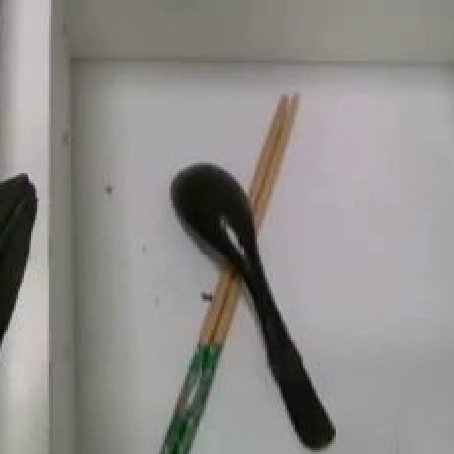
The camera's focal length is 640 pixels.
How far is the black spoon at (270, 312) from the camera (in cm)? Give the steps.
True size ≈ 16.0 cm
Opposite edges: (191, 166), (335, 432)
Size in the image = √((335 − 191)² + (432 − 166)²) = 302 px
Depth = focal length × true size ÷ size in the image = 640 × 16.0 ÷ 302 = 33.9 cm
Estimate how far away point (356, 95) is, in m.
0.407
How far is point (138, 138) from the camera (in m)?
0.374
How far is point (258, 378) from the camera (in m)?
0.332
